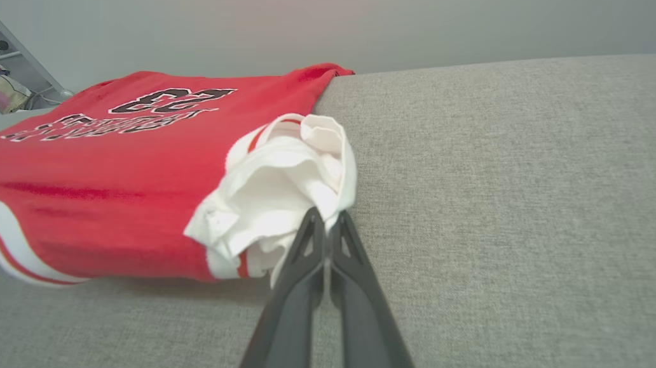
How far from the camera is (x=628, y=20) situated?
0.37 metres

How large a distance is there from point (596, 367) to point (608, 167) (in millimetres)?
110

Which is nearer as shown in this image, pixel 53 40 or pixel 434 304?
pixel 434 304

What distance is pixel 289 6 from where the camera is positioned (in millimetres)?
423

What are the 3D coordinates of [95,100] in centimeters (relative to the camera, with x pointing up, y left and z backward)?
(8.4, 23.4, -30.3)

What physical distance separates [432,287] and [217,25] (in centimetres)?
47.9

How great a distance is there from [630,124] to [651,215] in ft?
0.23

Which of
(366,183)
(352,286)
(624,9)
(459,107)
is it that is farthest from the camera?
(624,9)

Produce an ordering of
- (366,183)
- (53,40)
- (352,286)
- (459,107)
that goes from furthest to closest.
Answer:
(53,40)
(459,107)
(366,183)
(352,286)

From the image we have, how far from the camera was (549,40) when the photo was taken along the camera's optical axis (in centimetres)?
40.1

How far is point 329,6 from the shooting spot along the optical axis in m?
0.41

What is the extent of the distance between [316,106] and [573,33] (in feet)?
1.18

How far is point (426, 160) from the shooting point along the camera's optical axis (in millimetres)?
199

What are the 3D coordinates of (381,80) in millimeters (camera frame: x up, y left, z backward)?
(90, -46, -278)

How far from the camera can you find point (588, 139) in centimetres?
18.9

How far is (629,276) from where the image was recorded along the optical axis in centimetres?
13.7

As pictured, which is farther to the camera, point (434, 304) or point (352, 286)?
point (434, 304)

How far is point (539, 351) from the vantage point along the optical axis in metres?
0.12

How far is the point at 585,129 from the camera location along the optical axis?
19.6cm

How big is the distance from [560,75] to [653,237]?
0.477 feet

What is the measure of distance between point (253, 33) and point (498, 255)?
1.475 ft

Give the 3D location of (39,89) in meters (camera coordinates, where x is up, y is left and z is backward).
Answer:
(0.439, 1.330, -1.354)

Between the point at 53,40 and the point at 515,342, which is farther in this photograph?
the point at 53,40
